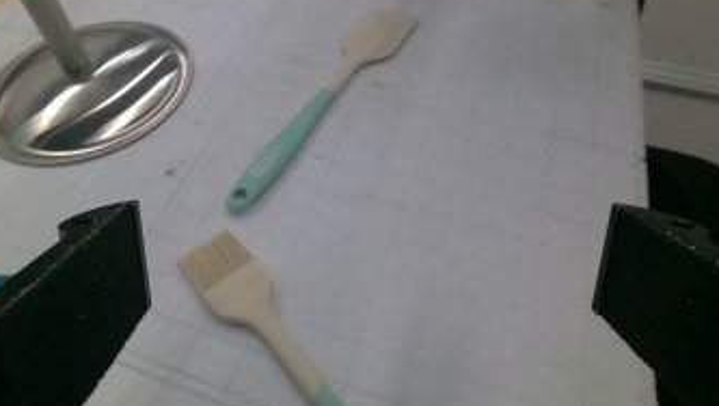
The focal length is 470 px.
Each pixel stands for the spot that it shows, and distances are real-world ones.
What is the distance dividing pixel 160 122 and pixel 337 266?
0.156 m

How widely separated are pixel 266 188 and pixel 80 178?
11.3 cm

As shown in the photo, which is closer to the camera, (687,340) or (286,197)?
(687,340)

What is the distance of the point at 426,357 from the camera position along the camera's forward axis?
210 mm

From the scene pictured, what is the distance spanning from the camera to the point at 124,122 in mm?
285

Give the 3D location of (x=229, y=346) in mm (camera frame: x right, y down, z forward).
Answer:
(-59, 65, 210)

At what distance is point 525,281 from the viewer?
0.233 metres

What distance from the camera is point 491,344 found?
21.4 cm

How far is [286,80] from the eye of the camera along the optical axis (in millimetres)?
317

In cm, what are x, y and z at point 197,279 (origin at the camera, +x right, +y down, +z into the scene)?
(-7.9, 3.7, 22.4)

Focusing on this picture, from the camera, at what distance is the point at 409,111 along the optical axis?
30.1cm

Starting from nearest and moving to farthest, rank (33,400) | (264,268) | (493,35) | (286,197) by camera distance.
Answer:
(33,400), (264,268), (286,197), (493,35)

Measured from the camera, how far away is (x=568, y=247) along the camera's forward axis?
244mm

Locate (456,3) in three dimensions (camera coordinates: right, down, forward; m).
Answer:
(0.076, -0.157, 0.372)

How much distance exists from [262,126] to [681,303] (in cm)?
24.9

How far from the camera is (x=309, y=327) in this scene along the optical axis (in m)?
0.217

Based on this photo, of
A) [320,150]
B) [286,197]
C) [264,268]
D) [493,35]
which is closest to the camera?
[264,268]

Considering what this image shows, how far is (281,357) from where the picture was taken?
20.5 cm

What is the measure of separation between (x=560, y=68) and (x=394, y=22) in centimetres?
12.2

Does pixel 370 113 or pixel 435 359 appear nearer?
pixel 435 359

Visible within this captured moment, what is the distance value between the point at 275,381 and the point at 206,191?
115mm

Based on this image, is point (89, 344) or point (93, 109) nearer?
point (89, 344)

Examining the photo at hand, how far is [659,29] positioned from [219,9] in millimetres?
1217
